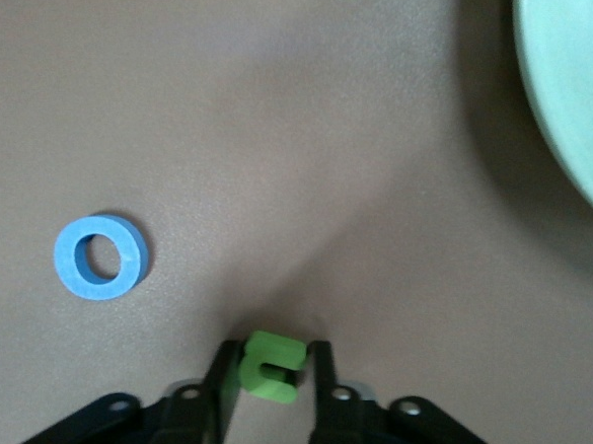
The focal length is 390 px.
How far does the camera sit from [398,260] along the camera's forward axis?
15.1 centimetres

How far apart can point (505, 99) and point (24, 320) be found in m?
0.204

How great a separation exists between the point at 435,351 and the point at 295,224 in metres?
0.076

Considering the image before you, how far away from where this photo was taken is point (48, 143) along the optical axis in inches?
5.79

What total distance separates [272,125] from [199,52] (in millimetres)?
37

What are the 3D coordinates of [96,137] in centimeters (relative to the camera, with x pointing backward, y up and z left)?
(-14.7, 3.1, 7.4)

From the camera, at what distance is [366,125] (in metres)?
0.145

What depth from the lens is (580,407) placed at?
159 mm

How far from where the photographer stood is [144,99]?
0.474 feet

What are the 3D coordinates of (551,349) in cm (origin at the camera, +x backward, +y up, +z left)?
(-15.6, -5.1, -10.3)

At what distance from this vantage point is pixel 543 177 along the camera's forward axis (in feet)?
0.481

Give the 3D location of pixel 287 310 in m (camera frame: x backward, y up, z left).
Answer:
(-0.155, -0.035, 0.004)

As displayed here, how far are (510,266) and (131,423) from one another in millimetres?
141

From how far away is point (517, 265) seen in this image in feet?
0.496

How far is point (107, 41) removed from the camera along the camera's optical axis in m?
0.142

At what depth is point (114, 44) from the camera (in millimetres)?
142

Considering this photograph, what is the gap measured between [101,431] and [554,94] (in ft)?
0.556

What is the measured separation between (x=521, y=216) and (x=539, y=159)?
0.073 feet
